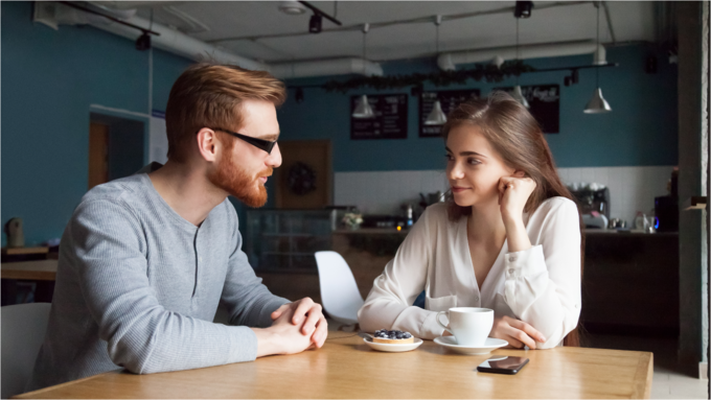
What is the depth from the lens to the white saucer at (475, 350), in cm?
125.7
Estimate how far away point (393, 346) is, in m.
1.277
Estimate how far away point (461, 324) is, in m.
1.259
